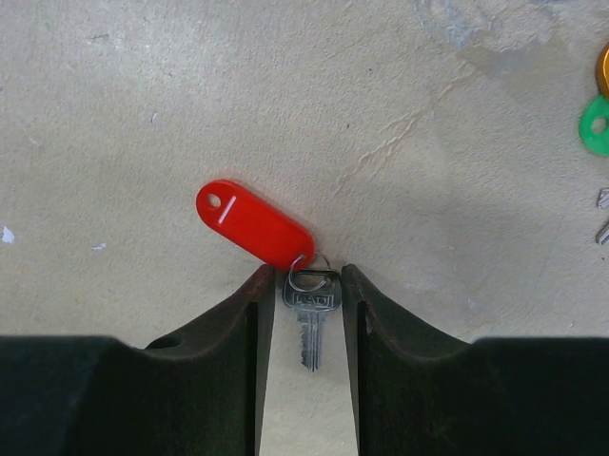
- how long the red-tagged key seen at 229,209 in real life
- roughly 4.9 centimetres
- How far is the green tag seen at 595,118 from where the picture was taken?
- roughly 12.7 centimetres
- What gripper opening do I need for the red-tagged key seen at 229,209?
- roughly 2.0 centimetres
- Need depth of the red-tagged key seen at 229,209 from the camera.
- roughly 13.8 centimetres
